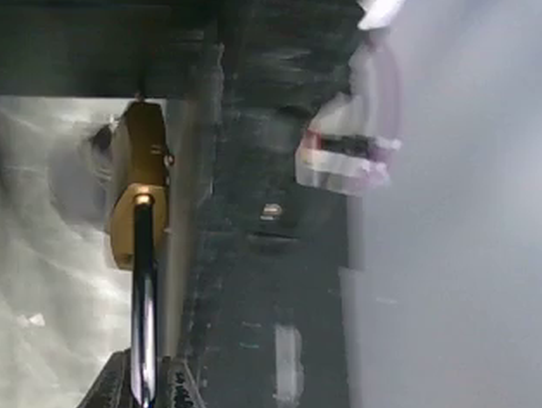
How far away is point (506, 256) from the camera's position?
1.932 feet

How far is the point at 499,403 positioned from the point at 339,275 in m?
0.15

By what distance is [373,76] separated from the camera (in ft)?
2.09

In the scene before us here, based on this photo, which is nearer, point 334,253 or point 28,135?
point 28,135

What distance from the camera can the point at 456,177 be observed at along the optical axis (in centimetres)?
61.5

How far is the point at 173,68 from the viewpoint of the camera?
0.15 m

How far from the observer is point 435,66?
2.223 feet

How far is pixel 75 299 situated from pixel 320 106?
356 mm

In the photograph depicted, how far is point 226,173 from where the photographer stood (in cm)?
12.7

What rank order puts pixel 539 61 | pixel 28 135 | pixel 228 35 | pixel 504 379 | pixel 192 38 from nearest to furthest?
pixel 228 35
pixel 192 38
pixel 28 135
pixel 504 379
pixel 539 61

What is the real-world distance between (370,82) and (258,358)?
0.948 feet

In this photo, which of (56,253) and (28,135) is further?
(28,135)

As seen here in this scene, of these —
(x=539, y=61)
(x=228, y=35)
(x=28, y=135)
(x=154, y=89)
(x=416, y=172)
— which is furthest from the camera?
(x=539, y=61)

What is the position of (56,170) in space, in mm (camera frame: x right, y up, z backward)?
(-156, 25, -483)

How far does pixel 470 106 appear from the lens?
2.186 ft

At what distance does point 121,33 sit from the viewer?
137mm

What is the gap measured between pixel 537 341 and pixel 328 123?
242 millimetres

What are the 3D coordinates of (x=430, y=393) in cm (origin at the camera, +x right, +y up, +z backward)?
(11.5, -13.8, -49.6)

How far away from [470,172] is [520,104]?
4.49 inches

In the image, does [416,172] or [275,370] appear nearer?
[275,370]

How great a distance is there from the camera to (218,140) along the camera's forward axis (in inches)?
4.79

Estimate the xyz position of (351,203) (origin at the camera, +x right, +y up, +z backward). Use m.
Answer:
(0.062, -0.001, -0.557)
